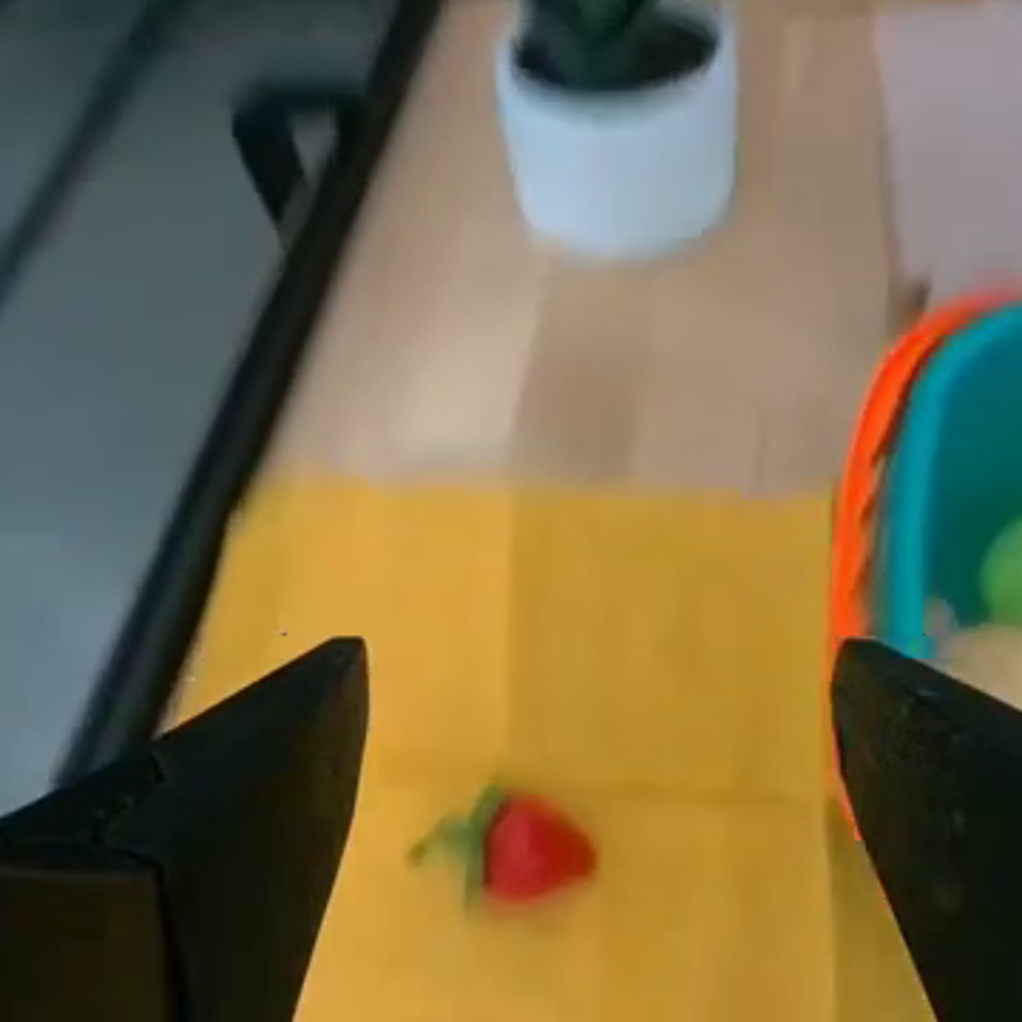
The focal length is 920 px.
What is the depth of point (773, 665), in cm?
29.9
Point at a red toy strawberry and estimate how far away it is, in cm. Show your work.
Position in the image: (523, 850)
Edge pixels: (481, 894), (541, 801)
Apparent span = √((541 − 481)² + (894 − 801)²) = 111 px
True span ≈ 3.1 cm
Distance from the camera = focal length × true span ÷ apparent span = 920 × 3.1 ÷ 111 = 25.7 cm
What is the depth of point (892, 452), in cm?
23.8
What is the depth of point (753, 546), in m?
0.324
